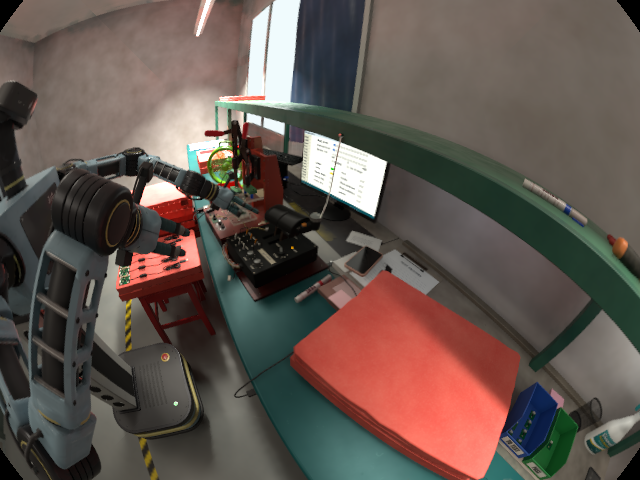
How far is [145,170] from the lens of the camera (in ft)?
0.77

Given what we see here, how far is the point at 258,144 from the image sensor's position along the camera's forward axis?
0.77 meters

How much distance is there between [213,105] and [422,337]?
3258mm

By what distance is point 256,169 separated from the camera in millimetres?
727

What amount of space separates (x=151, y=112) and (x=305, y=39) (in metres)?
2.30

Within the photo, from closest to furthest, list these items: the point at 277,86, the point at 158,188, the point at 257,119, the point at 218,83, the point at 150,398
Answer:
the point at 150,398 → the point at 158,188 → the point at 277,86 → the point at 257,119 → the point at 218,83

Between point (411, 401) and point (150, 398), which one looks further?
point (150, 398)

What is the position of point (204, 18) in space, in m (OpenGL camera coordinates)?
(-0.938, 1.798, -1.067)

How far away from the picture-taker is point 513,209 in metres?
0.22

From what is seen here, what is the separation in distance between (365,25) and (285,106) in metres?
0.52

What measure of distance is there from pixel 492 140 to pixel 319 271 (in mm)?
654

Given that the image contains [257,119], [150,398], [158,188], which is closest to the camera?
[150,398]

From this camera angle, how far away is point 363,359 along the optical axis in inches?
14.84

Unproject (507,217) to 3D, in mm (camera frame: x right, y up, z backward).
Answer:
(247, 30, -232)

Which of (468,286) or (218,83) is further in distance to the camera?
(218,83)

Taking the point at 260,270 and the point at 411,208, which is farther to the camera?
the point at 411,208

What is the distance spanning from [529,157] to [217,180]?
129.4 centimetres

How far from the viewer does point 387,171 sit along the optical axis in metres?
0.73

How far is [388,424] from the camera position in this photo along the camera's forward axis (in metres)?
0.27

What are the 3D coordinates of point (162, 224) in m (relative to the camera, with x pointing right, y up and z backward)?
(-0.231, 0.023, -0.283)

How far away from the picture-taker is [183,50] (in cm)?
177.7

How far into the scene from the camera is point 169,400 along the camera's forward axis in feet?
2.15

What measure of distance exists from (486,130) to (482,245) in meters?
0.35
